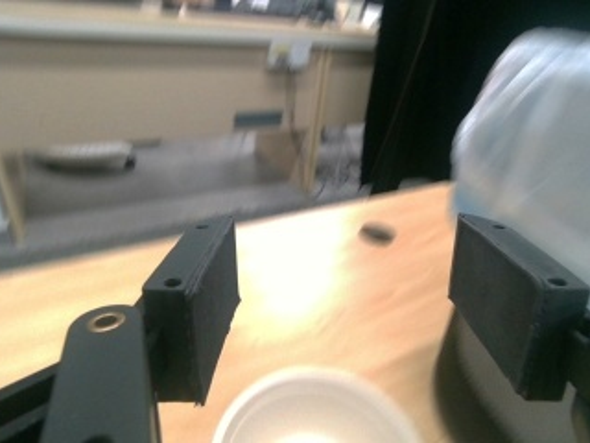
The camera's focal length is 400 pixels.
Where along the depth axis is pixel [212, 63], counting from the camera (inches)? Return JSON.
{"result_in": 56.1}

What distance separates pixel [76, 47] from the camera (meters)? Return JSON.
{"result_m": 1.207}

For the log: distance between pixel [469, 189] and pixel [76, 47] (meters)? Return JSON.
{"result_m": 1.343}

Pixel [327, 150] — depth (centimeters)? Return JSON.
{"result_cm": 245.0}

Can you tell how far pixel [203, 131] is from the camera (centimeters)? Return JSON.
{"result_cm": 153.7}

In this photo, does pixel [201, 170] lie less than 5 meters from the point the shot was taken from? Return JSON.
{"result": true}

